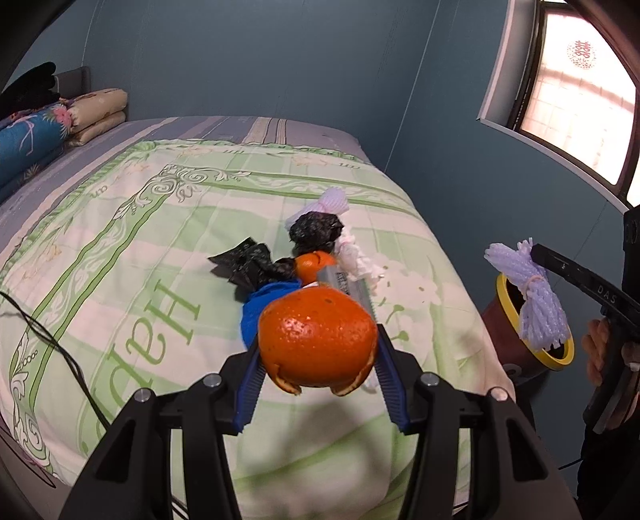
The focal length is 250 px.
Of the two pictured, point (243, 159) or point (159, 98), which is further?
point (159, 98)

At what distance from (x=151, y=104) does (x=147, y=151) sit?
1222 mm

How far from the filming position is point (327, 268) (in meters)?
0.234

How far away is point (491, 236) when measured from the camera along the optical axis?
71.6cm

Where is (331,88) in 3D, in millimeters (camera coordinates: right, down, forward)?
(73, -1208, 1292)

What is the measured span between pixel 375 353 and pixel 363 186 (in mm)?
552

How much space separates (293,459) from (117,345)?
219 mm

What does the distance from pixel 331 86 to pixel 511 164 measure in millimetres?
1235

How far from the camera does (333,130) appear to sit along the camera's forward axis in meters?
1.377

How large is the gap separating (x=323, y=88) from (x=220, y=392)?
5.726ft

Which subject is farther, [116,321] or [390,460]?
[116,321]

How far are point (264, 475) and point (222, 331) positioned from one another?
0.524ft

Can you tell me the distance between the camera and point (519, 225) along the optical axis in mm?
585

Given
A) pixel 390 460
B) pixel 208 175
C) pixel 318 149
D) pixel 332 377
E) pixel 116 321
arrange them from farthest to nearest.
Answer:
pixel 318 149, pixel 208 175, pixel 116 321, pixel 390 460, pixel 332 377

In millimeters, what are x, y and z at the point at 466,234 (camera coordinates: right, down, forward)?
(588, -150, 855)

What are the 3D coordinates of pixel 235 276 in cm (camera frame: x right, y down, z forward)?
(-9.9, 0.5, 27.8)

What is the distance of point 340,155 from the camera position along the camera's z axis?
0.874m

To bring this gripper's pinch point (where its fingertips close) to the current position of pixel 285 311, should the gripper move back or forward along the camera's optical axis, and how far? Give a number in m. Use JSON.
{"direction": "back", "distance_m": 0.028}

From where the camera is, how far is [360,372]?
98mm

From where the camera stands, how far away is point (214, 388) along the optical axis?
69 millimetres

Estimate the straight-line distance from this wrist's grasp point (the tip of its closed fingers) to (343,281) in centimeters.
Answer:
10.4

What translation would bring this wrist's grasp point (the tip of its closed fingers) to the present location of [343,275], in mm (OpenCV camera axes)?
(23, -32, 102)

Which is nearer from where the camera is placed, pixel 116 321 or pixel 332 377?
pixel 332 377

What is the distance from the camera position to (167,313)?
0.250 meters

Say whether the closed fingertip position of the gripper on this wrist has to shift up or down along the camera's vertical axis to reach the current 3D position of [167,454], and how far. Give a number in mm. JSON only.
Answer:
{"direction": "down", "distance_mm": 23}

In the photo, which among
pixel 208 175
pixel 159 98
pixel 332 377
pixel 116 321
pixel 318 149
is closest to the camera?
pixel 332 377

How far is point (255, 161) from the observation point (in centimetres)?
61.8
